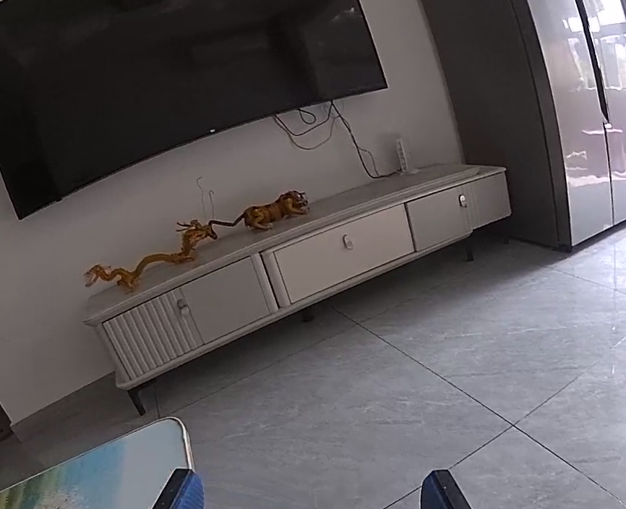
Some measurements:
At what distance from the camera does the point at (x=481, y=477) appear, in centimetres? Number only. 80.7
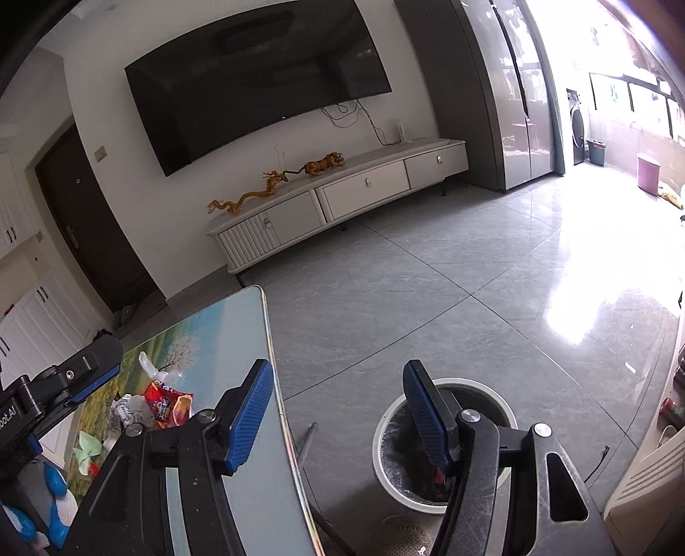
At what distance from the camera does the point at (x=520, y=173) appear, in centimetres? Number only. 144.4
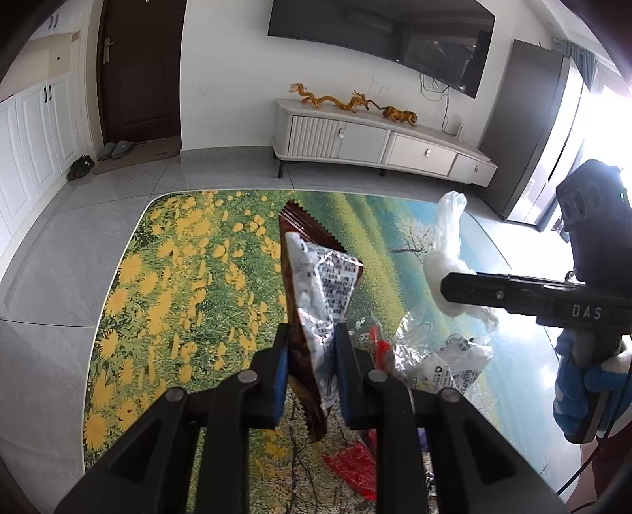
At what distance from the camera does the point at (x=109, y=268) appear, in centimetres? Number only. 71.0
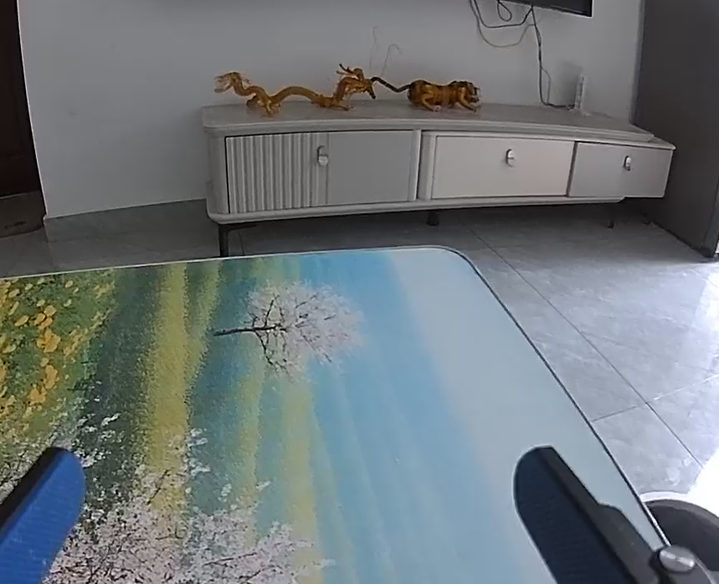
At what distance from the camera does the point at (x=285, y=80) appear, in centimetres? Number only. 154.9
